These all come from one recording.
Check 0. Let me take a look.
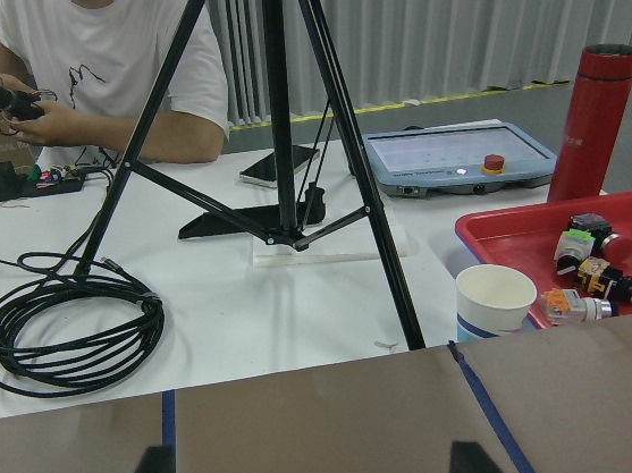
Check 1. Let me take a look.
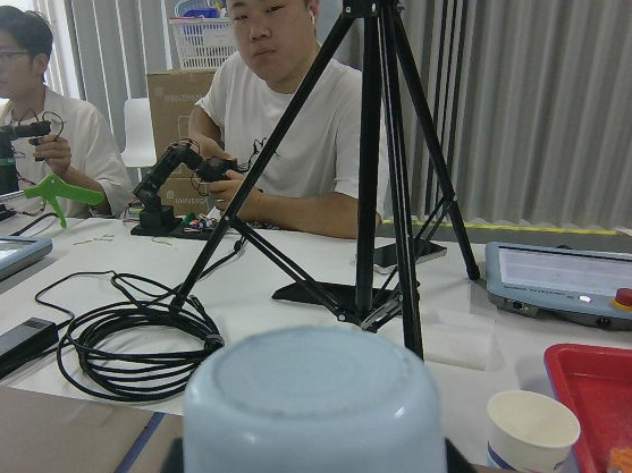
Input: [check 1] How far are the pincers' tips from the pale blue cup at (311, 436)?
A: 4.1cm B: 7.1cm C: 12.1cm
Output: B
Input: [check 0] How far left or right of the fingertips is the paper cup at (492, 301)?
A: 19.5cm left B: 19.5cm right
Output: B
